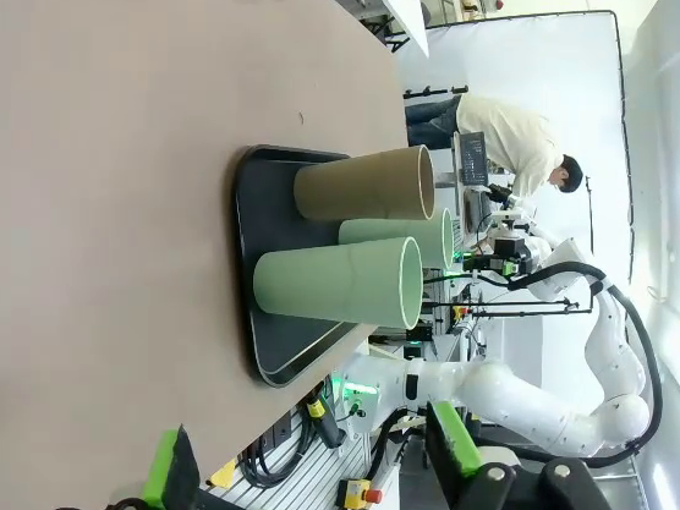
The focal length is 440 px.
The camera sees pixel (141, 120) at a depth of 30.6 centimeters.
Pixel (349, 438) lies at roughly 100.3 centimeters from the camera.
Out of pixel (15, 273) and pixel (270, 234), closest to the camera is pixel (15, 273).
